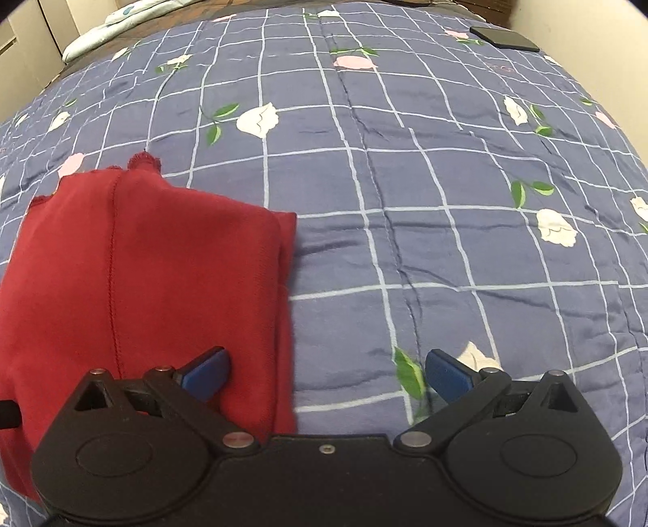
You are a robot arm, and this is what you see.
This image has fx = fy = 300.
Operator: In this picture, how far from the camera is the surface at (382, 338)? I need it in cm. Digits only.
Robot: 17.4
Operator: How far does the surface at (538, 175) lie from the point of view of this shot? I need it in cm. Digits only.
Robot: 22.9
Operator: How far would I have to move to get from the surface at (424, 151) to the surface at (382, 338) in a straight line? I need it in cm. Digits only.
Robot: 17.0
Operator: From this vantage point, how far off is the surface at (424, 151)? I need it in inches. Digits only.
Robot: 9.5
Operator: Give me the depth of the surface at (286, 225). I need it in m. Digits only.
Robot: 0.177
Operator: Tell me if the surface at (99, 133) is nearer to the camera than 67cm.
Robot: yep
